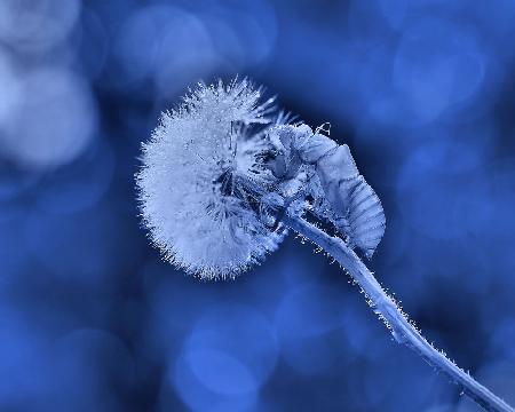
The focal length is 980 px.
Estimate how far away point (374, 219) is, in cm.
11.7
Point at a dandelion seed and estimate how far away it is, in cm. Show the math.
Pixel: (210, 181)
Edges: (203, 277), (219, 82)
Apparent span = sqrt((219 - 203)^2 + (277 - 82)^2) = 196 px
Physical span ≈ 2.6 cm
Depth = focal length * physical span / apparent span = 980 * 2.6 / 196 = 13.0 cm
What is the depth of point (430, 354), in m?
0.101
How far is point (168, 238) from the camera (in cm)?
13.0
